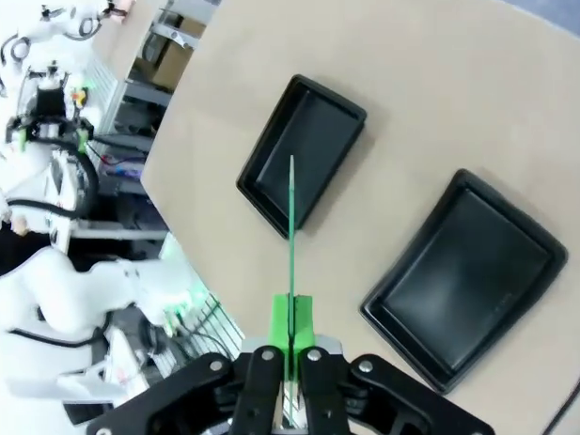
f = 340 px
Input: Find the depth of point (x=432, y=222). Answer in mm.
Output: The depth is 315 mm.
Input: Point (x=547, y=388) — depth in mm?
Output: Looks like 236 mm.
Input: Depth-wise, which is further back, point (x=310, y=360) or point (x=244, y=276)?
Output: It's point (x=244, y=276).
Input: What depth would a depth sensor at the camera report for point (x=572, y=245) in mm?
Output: Depth: 242 mm.
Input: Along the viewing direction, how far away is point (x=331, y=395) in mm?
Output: Its depth is about 86 mm.
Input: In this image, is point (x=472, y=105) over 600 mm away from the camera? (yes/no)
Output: no
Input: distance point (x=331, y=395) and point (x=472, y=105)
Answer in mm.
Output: About 345 mm apart.
